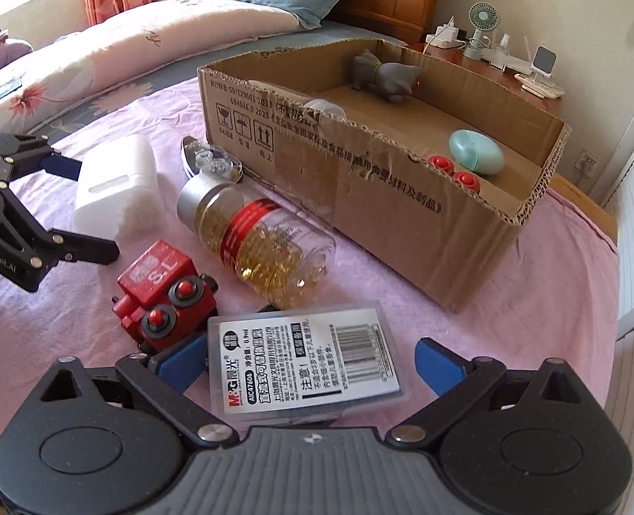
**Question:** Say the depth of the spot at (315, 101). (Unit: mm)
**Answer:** 210mm

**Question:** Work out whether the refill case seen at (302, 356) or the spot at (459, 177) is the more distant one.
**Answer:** The spot at (459, 177)

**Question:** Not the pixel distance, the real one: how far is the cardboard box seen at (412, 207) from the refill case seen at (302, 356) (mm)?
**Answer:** 88mm

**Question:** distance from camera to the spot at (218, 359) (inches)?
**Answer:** 5.4in

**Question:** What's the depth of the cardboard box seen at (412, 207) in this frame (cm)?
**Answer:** 15.5cm

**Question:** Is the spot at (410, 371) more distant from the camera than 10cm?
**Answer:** Yes

